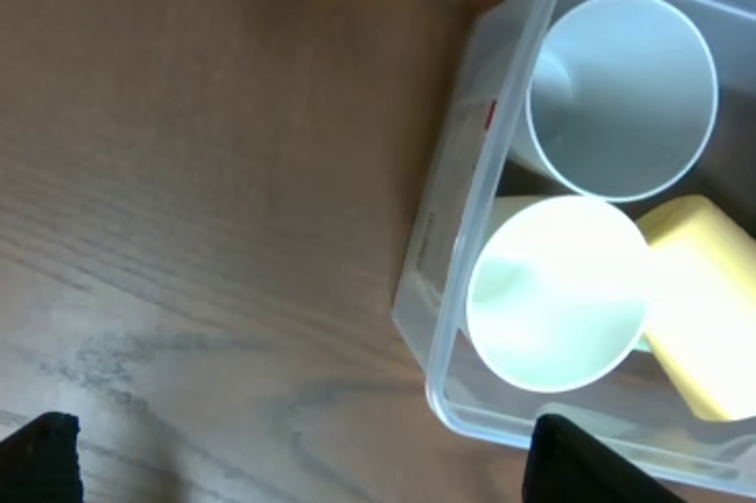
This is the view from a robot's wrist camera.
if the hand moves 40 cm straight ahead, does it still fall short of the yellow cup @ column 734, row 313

no

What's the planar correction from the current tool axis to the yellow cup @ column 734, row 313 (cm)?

right 18.3, down 8.9

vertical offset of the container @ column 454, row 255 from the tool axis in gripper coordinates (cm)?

down 5.1

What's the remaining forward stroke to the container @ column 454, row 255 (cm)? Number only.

14.4

